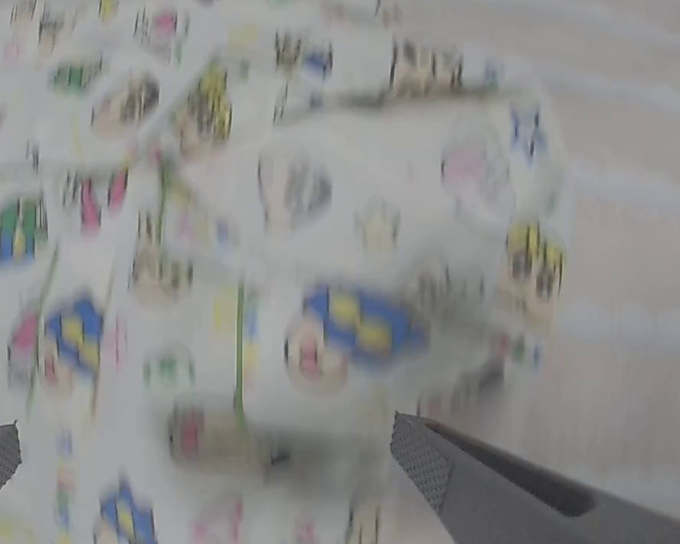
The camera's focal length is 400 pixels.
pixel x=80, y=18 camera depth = 25.0 cm
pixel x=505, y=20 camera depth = 25.9 cm
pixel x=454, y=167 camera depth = 21.8 cm
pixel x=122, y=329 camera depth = 17.2 cm
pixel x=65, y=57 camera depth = 23.3 cm
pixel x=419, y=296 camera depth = 19.4 cm
